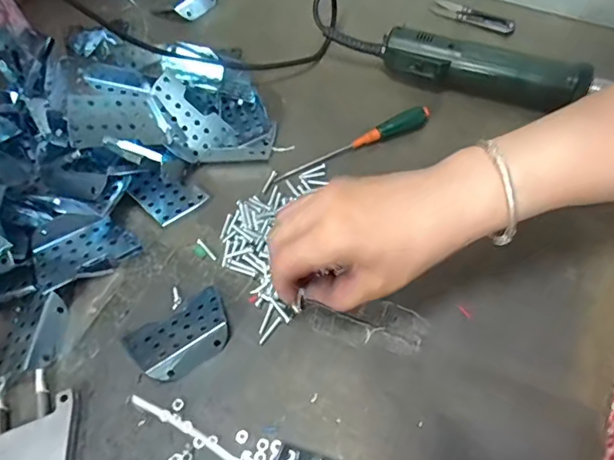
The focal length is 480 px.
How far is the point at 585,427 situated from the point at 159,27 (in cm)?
55.4

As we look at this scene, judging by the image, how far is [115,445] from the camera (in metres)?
0.315

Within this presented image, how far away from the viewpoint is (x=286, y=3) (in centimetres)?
54.9

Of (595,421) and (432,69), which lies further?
(432,69)

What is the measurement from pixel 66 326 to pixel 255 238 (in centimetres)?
14.9

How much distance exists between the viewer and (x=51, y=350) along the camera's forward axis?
0.354m

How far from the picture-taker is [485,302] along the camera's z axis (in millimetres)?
343

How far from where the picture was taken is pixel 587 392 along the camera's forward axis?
305 mm

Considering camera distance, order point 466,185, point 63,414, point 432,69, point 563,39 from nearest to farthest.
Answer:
point 466,185, point 63,414, point 432,69, point 563,39

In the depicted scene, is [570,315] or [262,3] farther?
[262,3]

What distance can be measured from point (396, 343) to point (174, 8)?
1.420 ft

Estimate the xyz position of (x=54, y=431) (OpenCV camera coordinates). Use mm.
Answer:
(-155, 125, 310)

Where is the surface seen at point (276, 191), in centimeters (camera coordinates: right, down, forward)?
(-2.5, -3.3, 40.6)

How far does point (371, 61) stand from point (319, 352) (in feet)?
0.989

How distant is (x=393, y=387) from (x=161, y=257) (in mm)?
200

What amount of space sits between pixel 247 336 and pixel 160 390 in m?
0.065

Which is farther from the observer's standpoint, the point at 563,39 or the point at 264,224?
the point at 563,39

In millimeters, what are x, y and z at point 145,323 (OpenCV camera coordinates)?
(-113, 66, 350)

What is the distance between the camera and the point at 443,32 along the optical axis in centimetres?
52.5

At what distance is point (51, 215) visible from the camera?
380 millimetres

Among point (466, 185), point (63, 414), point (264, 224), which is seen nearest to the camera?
point (466, 185)

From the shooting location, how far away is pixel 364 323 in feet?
1.120

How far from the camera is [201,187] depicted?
415 mm
